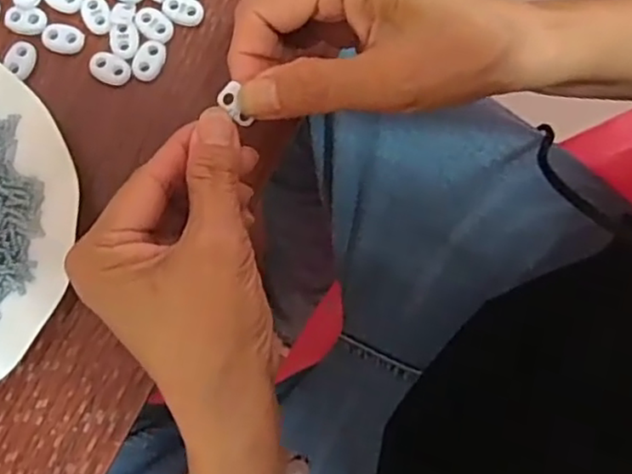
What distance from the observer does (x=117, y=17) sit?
0.328m

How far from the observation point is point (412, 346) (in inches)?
17.59

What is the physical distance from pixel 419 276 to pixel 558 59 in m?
0.212

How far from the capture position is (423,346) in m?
0.445

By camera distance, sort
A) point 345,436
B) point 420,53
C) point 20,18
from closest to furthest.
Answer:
point 420,53
point 20,18
point 345,436

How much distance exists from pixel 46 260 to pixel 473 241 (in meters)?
0.288

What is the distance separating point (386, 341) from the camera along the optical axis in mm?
457

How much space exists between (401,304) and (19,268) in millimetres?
260

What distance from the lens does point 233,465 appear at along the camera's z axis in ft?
0.778

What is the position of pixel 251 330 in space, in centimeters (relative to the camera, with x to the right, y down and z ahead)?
(-2.4, 3.3, 23.4)

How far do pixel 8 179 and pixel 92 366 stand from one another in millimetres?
102

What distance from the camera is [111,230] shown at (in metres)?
0.239

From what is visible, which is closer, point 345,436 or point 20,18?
point 20,18

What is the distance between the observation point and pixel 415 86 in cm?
24.7

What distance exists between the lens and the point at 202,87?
339 millimetres

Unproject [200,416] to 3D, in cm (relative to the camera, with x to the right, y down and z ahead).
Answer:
(-4.3, 6.4, 23.8)

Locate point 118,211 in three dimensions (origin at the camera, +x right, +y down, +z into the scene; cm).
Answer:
(-7.6, -1.0, 24.2)

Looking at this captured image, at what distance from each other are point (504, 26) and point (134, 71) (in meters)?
0.181

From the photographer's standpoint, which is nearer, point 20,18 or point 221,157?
point 221,157

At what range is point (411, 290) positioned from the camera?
0.463 meters

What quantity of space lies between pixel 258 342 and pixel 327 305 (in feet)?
1.164

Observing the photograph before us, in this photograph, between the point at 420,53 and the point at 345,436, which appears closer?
the point at 420,53

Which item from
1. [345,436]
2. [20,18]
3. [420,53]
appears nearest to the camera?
[420,53]
